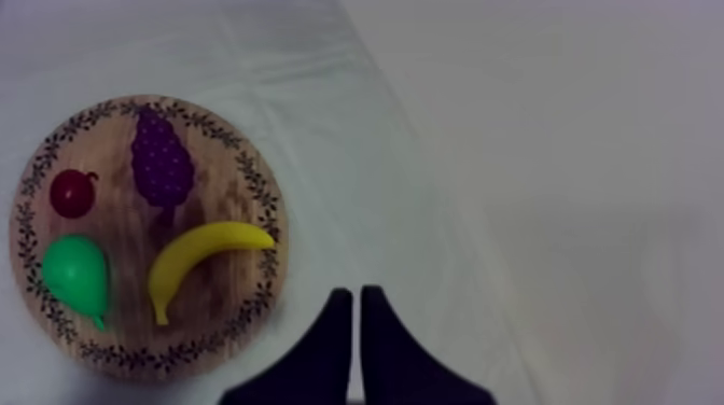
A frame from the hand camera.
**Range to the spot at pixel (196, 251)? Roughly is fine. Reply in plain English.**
It's 15 in away.

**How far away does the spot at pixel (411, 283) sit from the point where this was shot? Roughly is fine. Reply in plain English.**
Its depth is about 21 in.

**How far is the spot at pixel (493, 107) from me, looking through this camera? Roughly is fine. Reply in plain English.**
About 20 in.

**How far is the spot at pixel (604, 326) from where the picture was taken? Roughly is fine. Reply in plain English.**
Maybe 19 in.

